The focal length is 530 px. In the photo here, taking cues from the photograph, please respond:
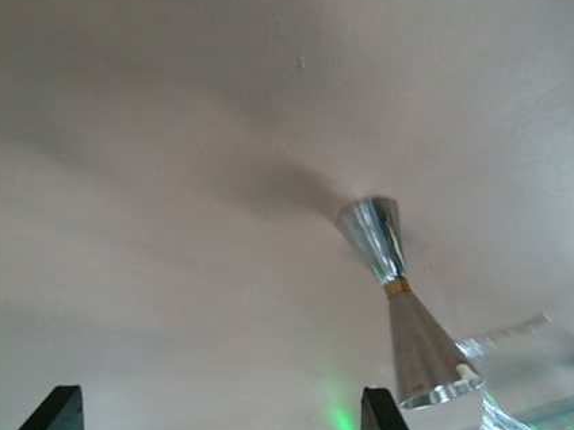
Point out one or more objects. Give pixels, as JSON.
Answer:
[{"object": "jigger", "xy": [402, 306]}]

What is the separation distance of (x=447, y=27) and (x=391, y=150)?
78 millimetres

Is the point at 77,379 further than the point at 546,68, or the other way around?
the point at 77,379

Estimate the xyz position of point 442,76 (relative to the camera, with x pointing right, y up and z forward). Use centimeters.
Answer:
(7.1, 6.4, 24.7)

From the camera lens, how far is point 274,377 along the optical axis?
59.4 centimetres

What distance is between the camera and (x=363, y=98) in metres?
0.245

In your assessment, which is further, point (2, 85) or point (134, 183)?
point (134, 183)

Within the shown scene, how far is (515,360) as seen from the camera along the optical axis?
0.852 metres

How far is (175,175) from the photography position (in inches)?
9.97

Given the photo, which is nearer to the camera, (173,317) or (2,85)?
(2,85)

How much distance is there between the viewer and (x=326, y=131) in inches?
10.13

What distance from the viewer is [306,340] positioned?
20.16 inches

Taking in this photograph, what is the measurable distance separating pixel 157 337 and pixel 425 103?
0.276 meters

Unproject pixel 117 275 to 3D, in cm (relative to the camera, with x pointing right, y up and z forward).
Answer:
(-10.5, -3.7, 31.8)

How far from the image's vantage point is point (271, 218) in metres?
0.310

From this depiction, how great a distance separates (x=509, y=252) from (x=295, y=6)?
1.109 feet

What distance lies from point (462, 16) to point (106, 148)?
6.26 inches

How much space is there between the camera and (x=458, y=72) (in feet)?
0.811
